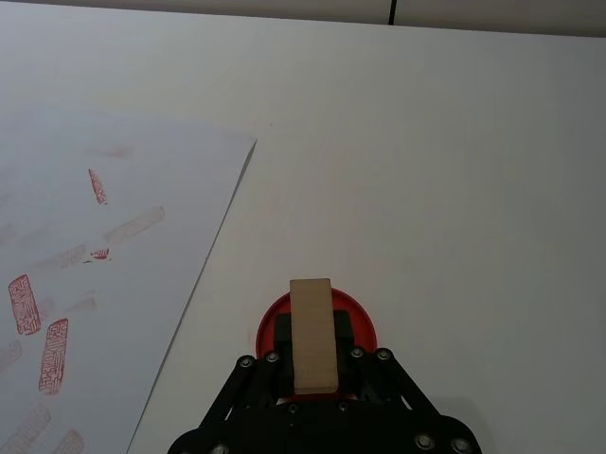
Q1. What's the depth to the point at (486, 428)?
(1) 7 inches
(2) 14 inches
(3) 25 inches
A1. 1

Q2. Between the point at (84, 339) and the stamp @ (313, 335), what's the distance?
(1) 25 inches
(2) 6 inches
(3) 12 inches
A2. 2

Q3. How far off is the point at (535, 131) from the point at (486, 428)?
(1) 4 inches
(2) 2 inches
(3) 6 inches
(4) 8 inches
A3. 4

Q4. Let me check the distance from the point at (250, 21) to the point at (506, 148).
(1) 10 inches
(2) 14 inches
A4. 1

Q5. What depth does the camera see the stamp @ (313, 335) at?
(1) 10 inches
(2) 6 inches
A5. 2

